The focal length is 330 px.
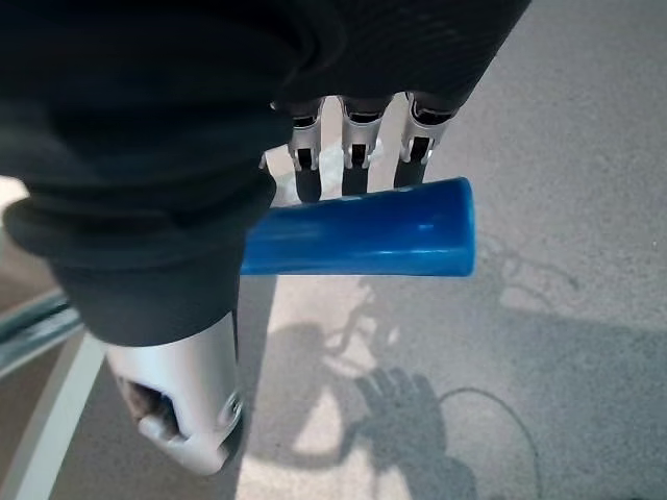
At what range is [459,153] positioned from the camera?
1.819 ft

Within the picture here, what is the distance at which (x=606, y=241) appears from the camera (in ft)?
1.408

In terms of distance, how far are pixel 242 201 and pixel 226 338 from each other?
0.052 m

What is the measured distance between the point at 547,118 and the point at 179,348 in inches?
26.20

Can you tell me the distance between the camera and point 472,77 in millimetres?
87

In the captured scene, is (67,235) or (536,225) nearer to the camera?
(67,235)

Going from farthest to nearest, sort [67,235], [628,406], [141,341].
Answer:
1. [628,406]
2. [141,341]
3. [67,235]

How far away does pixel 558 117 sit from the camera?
0.538 metres

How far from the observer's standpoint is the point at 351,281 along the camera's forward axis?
49.4 cm

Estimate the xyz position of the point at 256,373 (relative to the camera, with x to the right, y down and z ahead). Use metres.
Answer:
(-0.086, 0.150, 0.460)

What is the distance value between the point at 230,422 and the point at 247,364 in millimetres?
348

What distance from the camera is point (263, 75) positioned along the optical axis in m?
0.061

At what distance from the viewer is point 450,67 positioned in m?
0.079

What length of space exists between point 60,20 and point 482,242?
0.508m

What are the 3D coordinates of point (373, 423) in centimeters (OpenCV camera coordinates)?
(6.7, 19.1, 40.0)

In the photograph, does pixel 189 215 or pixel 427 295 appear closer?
pixel 189 215

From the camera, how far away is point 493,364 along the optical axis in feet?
1.310
